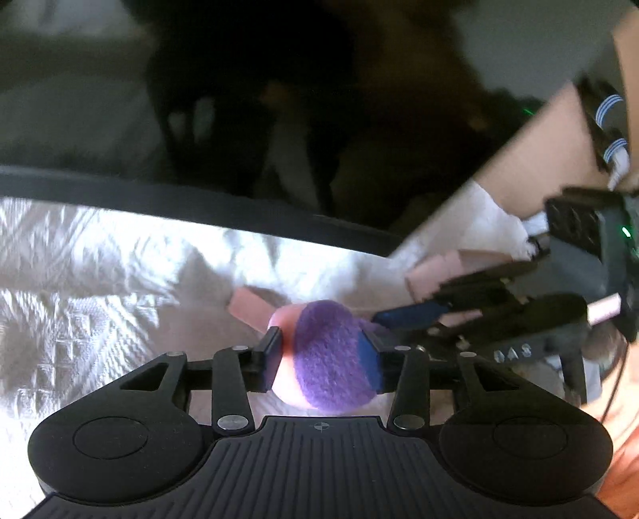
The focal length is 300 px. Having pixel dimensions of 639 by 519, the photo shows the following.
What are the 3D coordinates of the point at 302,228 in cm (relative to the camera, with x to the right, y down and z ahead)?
(-1.1, -1.9, 14.7)

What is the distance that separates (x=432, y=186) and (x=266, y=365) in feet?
0.379

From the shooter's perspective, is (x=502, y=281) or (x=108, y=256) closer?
(x=108, y=256)

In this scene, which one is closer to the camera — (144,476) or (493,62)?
(144,476)

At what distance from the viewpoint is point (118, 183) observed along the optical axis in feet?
0.301

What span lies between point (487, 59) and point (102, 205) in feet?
0.538

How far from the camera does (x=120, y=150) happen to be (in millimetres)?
81

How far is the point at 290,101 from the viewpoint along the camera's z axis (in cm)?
8.7

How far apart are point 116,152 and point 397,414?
11.9 cm

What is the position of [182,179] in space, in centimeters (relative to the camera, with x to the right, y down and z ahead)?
(-5.5, -3.3, 10.2)

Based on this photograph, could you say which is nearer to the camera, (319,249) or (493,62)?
(493,62)

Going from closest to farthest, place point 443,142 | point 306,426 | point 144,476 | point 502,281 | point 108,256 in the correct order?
point 144,476 → point 306,426 → point 443,142 → point 108,256 → point 502,281

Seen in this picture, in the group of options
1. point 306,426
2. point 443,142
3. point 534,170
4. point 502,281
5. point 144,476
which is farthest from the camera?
point 534,170

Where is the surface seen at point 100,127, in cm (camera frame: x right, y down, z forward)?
(-7.5, -4.6, 7.0)

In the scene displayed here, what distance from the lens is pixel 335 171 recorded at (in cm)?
12.0

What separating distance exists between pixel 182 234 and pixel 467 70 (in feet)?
0.569

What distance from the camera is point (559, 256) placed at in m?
0.157

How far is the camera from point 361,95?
91 millimetres

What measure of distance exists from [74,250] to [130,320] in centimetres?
5.7

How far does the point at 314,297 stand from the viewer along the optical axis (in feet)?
0.769

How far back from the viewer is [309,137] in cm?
10.2

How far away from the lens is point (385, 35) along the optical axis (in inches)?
2.80

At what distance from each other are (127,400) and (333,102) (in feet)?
0.363
